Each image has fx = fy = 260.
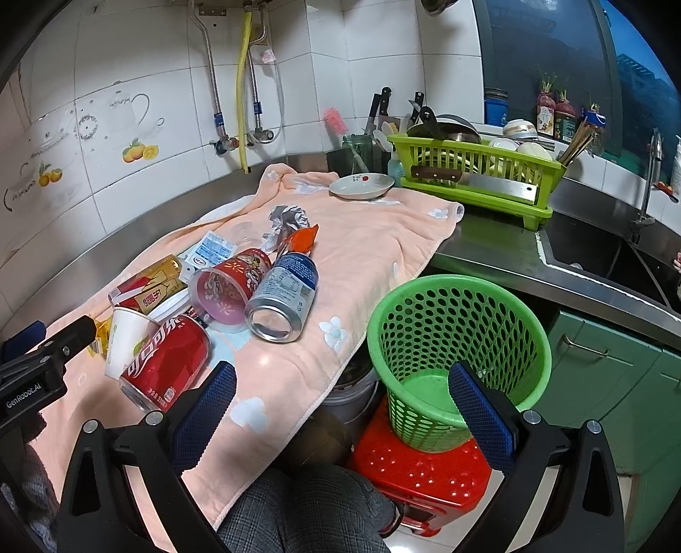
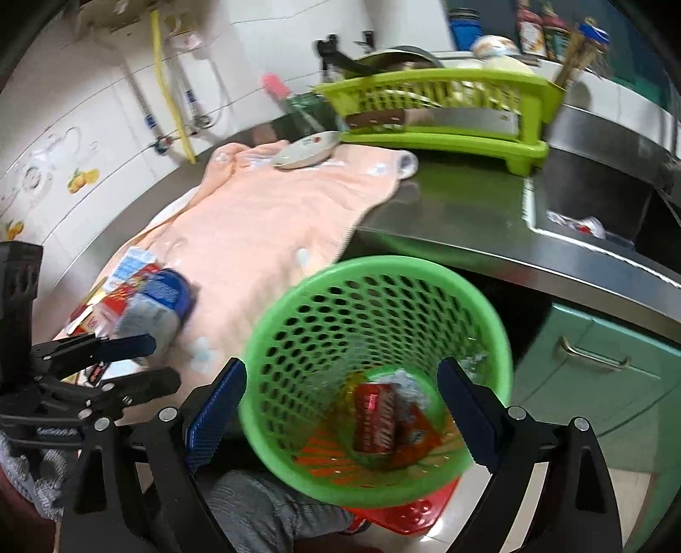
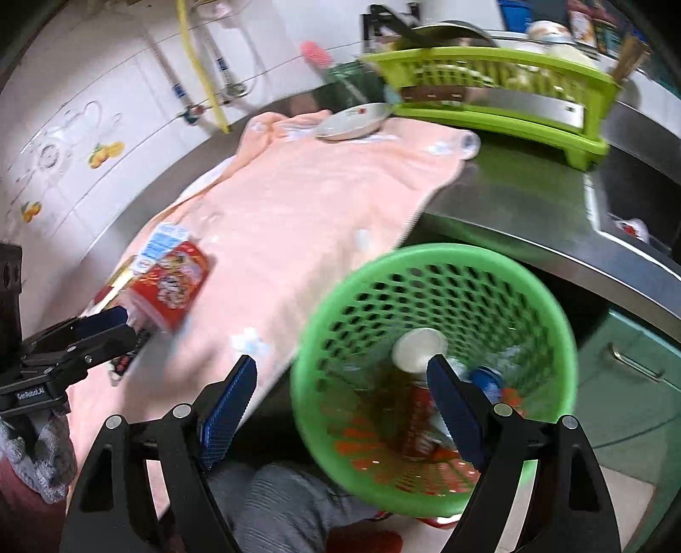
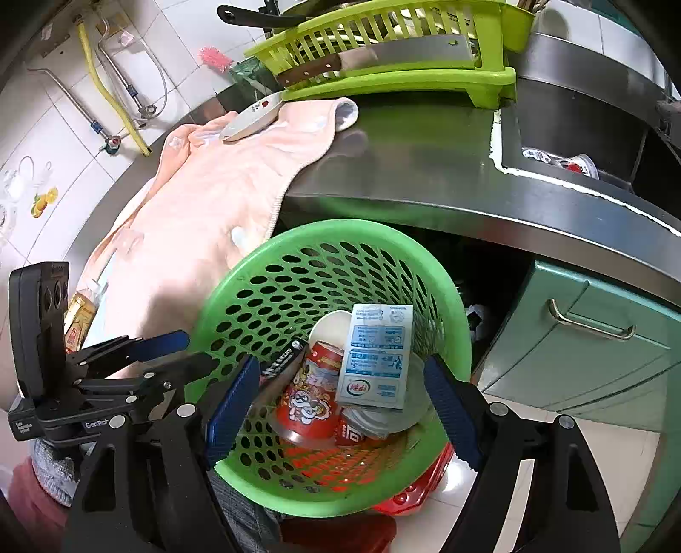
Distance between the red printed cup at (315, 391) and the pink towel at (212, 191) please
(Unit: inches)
12.5 inches
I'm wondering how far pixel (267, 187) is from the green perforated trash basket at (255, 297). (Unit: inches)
5.3 inches
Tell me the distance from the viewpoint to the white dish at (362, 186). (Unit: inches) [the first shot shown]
28.7 inches
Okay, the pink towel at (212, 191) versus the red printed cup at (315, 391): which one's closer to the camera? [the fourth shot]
the red printed cup
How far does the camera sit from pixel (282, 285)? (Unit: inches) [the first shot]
11.1 inches
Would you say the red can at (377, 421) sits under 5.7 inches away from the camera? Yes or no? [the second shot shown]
no
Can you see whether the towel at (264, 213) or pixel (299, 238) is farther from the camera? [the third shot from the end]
the towel at (264, 213)
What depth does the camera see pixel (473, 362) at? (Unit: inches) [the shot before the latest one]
14.8 inches
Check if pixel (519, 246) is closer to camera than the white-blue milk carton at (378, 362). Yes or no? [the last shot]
yes
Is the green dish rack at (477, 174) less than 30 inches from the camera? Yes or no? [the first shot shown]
yes
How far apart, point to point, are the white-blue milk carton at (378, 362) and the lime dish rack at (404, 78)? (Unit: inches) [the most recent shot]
14.0 inches
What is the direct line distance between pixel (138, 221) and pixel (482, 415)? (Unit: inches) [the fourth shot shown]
27.3 inches
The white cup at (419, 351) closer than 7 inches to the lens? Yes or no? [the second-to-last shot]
no
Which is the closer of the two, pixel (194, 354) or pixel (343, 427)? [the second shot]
pixel (194, 354)
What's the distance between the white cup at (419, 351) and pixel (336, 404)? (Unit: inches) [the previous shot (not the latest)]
6.4 inches
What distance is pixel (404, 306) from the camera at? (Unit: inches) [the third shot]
13.5 inches
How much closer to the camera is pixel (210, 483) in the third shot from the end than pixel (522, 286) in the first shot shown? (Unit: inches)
4.1 inches
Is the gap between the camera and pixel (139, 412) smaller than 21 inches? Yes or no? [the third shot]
yes
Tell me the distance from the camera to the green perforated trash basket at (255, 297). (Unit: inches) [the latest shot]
12.1 inches
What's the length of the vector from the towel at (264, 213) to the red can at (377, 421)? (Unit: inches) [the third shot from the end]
14.6 inches
